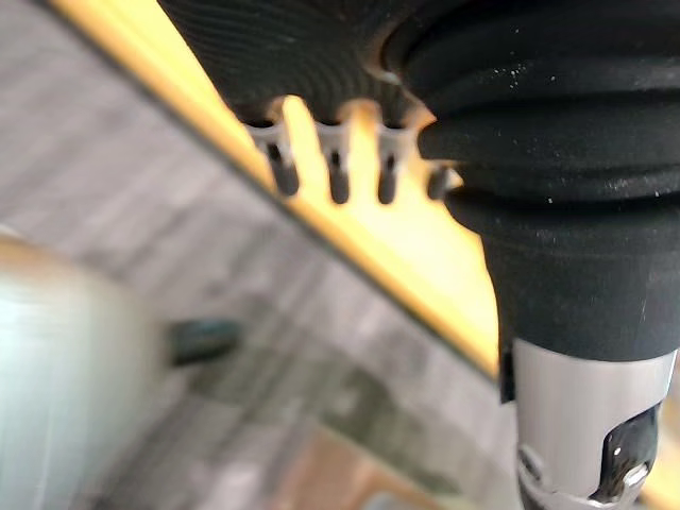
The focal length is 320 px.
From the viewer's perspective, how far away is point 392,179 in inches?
6.67

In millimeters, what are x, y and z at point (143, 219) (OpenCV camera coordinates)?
(-334, -74, 521)

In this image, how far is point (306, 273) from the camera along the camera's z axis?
2.058 feet

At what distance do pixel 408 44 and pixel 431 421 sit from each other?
0.756 m

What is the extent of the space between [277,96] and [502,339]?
0.309 ft

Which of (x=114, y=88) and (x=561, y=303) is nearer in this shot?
(x=561, y=303)

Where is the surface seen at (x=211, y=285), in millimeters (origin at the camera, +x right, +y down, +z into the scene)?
(-236, 35, 548)

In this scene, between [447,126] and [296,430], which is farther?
[296,430]

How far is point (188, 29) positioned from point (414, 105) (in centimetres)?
6.3

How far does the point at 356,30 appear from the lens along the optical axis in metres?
0.063

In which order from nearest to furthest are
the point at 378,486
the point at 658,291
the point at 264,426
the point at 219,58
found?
the point at 658,291 → the point at 219,58 → the point at 378,486 → the point at 264,426

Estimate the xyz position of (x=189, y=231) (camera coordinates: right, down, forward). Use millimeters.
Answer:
(-274, -58, 548)

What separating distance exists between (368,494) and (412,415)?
0.940 feet

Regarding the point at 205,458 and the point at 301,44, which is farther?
the point at 205,458

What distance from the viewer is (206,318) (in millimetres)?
533

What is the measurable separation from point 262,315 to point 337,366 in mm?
175

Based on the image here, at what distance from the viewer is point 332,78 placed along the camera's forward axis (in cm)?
8.5

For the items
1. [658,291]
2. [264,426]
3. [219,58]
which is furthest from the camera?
[264,426]

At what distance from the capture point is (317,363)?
60.2 centimetres

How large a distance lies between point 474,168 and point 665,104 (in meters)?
0.028

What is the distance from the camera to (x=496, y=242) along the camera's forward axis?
6.6 cm

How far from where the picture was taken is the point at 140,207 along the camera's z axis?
52.2 centimetres

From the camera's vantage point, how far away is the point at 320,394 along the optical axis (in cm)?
59.4
